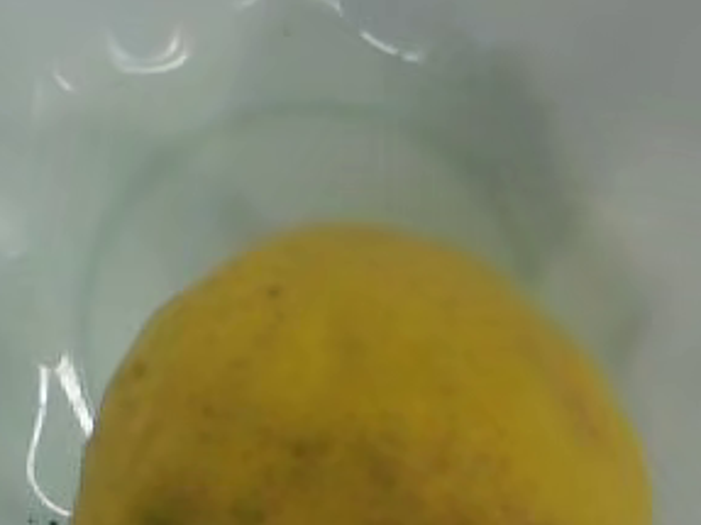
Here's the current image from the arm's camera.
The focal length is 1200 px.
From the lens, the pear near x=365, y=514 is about 10 cm away.
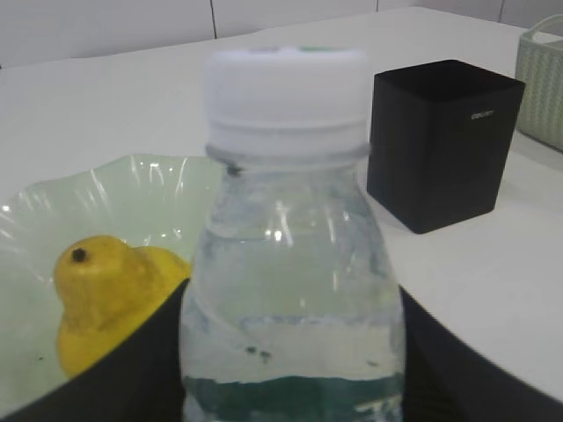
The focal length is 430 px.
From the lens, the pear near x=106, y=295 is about 19 cm away.
